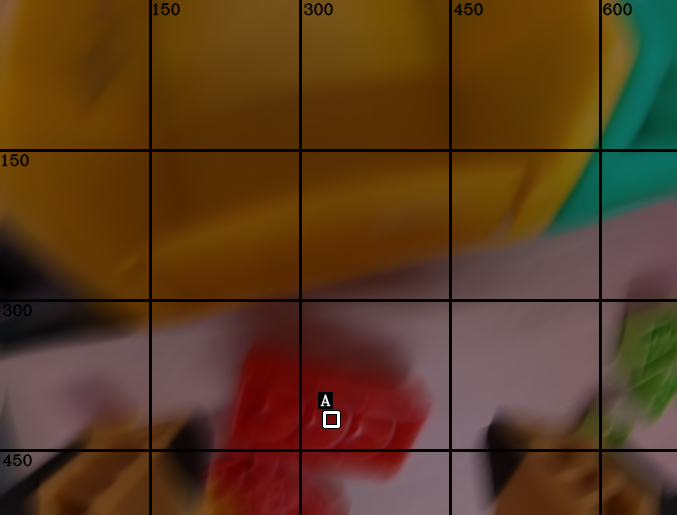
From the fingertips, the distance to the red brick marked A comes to 21 mm.
